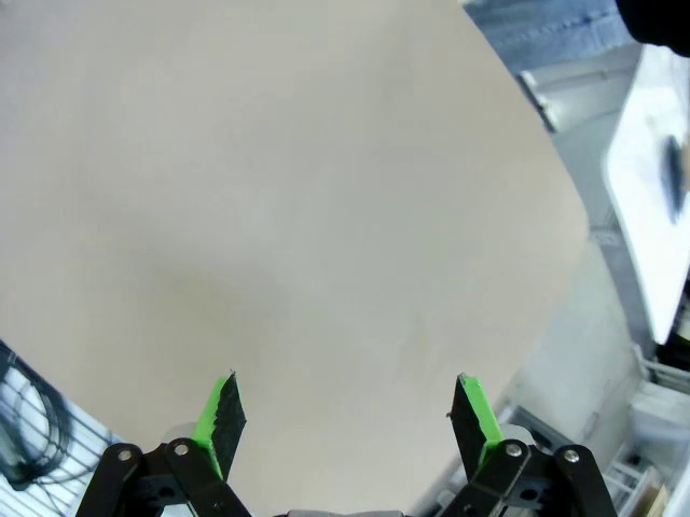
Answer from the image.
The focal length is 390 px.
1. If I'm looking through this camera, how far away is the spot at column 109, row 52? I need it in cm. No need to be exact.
24 cm.
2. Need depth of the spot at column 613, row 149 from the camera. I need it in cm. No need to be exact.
63 cm.
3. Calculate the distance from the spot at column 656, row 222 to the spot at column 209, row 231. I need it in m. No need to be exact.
1.00 m.
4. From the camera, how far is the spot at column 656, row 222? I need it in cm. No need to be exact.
76 cm.
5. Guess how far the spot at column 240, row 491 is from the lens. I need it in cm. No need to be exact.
35 cm.
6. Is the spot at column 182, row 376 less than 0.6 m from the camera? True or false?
True.
